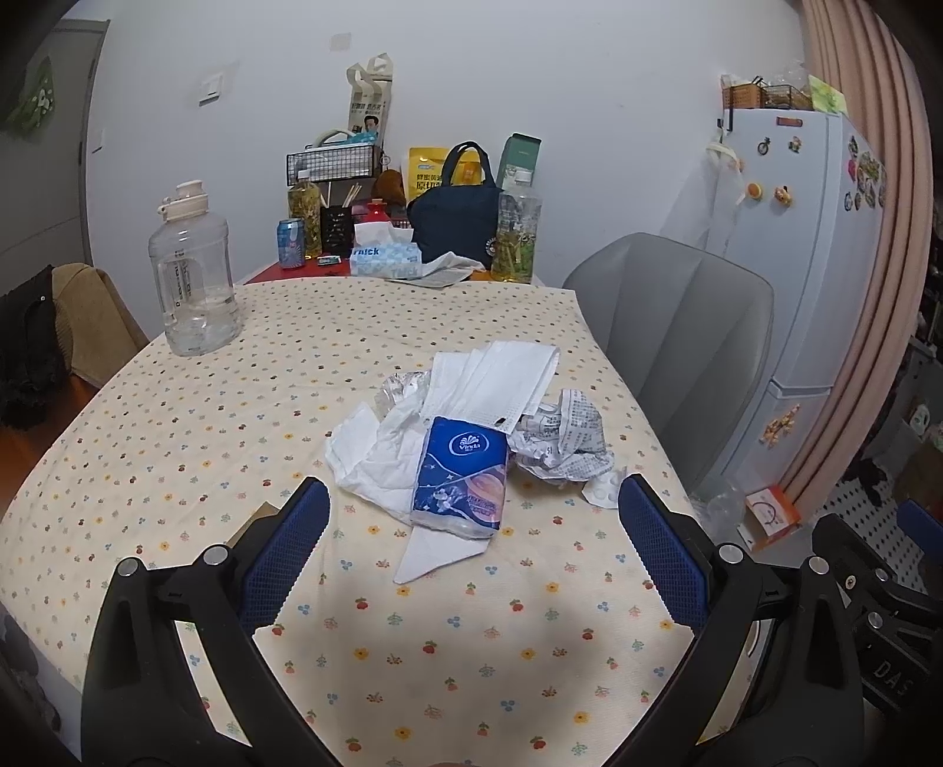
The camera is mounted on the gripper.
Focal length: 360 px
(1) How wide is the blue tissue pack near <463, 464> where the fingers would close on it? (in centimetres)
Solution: 5.4 centimetres.
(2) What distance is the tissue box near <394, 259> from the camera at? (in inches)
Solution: 25.4 inches.
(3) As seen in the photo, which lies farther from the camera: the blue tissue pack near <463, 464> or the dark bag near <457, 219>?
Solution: The dark bag.
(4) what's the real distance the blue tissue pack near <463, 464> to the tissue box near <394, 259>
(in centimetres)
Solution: 52.6 centimetres.
